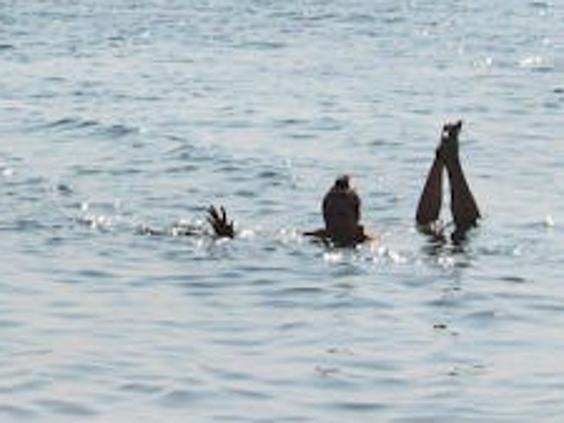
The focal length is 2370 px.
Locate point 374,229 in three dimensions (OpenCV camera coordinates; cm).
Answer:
(89, 17, 2274)

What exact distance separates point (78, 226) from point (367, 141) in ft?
34.4

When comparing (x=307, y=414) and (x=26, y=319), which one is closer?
(x=307, y=414)

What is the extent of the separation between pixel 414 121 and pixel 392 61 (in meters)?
13.6

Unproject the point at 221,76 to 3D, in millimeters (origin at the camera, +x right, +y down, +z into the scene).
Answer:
(-1093, -2464, 43055)

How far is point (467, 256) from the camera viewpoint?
20.5 metres

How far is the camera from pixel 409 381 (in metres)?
14.6

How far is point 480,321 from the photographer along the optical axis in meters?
17.0

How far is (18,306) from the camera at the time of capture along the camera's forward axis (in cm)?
1737

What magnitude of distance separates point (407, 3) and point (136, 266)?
5369cm

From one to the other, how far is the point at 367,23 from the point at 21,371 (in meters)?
47.3

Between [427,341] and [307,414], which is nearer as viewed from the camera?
[307,414]

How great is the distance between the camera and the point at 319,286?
18558mm

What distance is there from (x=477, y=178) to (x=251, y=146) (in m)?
3.92

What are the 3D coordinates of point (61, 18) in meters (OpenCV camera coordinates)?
(-5.66, -4.96, 60.80)

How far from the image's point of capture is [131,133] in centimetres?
3200

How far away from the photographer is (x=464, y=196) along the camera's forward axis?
21.7 metres

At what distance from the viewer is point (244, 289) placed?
18.4 metres

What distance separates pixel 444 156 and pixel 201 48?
29766 millimetres

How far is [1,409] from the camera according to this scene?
13440 mm
